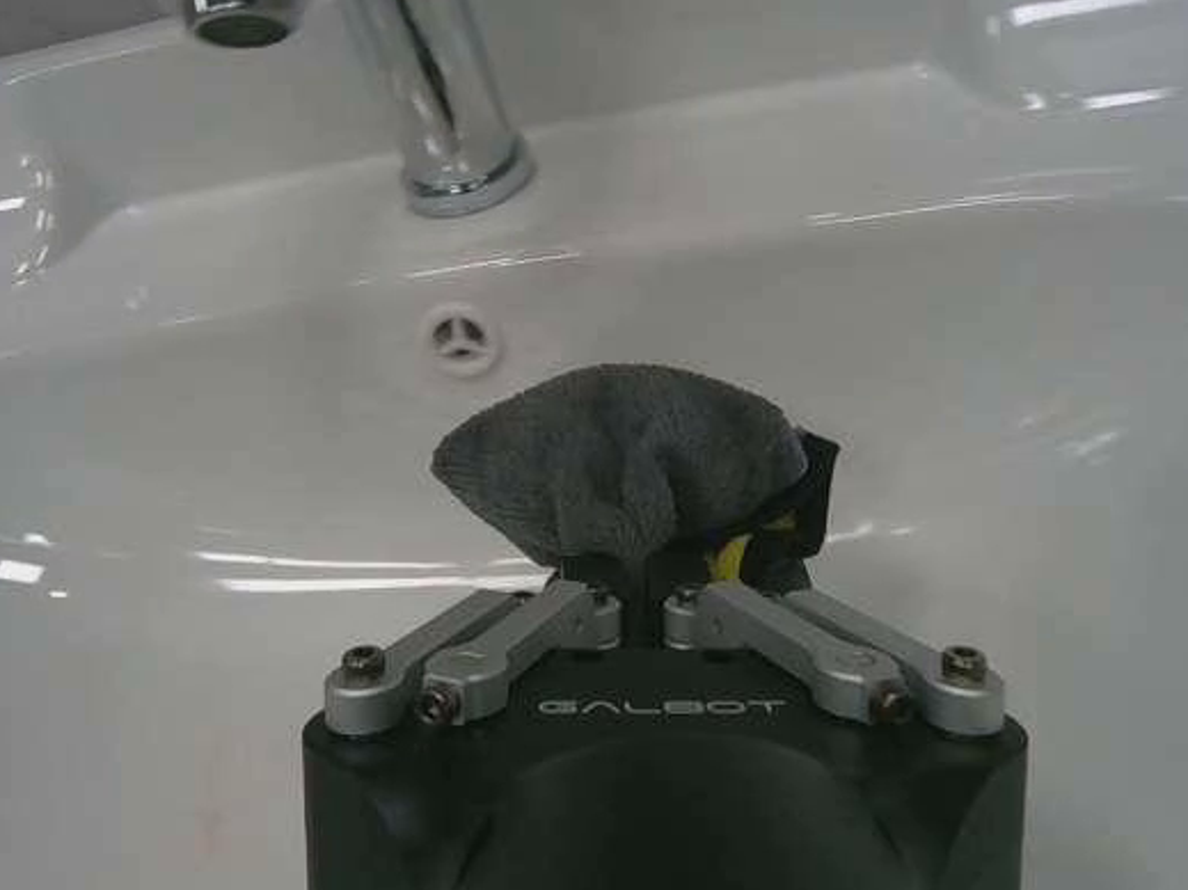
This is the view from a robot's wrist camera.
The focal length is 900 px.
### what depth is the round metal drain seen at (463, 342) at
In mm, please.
308 millimetres.

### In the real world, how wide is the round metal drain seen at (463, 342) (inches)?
1.0 inches.

